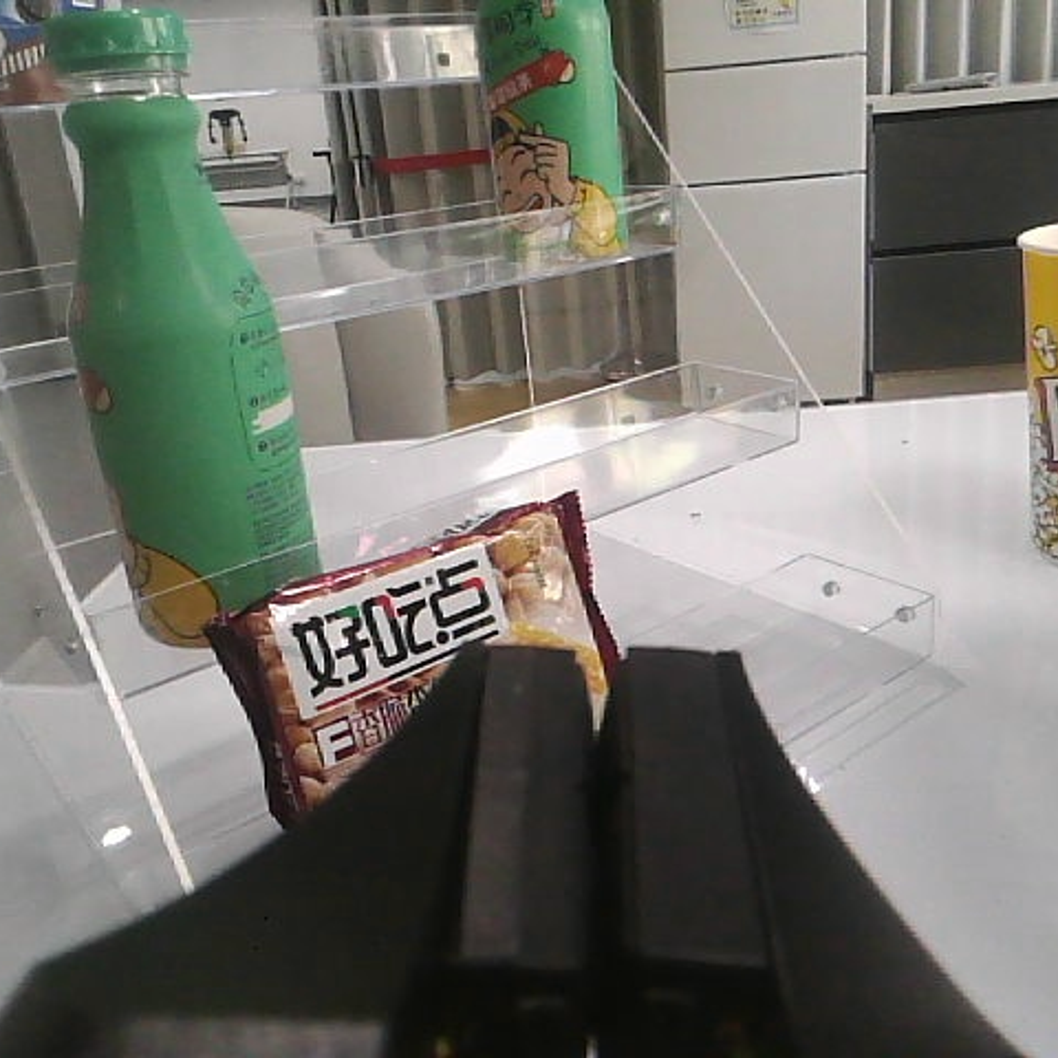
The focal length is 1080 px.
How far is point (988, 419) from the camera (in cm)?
86.3
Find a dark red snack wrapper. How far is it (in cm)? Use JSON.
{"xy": [331, 660], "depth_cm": 34.1}
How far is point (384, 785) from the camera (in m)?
0.086
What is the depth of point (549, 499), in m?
0.434
